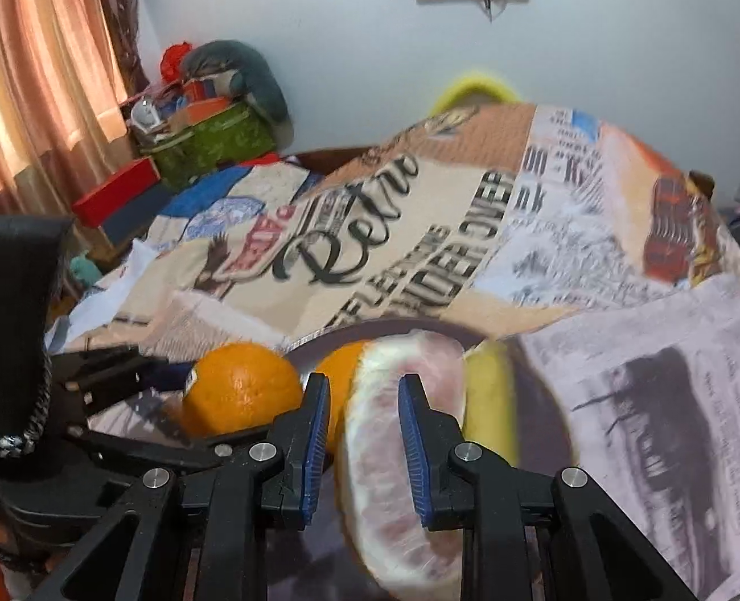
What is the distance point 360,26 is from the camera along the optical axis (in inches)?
42.54

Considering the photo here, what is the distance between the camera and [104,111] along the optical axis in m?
1.153

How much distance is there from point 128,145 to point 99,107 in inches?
10.80

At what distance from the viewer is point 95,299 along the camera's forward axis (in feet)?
2.101

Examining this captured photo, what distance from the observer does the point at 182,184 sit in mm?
1395

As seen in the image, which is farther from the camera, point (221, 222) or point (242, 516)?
point (221, 222)

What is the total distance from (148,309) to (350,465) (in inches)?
13.36

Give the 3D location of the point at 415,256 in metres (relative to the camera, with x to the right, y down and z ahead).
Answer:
(0.042, -0.040, 0.325)

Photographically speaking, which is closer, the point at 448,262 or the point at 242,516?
the point at 242,516

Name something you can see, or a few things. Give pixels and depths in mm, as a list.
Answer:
- cloth [627, 276]: 241 mm
- yellow fruit [488, 396]: 152 mm

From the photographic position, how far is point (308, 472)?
0.245 feet

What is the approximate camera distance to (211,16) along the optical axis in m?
1.174

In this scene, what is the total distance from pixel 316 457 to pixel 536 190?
39.9 centimetres

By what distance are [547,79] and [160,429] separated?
4.672 ft

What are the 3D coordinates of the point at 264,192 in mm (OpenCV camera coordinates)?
(-278, -287, 872)

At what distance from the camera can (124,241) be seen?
85.1 cm

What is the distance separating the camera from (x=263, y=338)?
243 mm

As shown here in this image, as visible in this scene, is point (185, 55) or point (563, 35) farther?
point (185, 55)
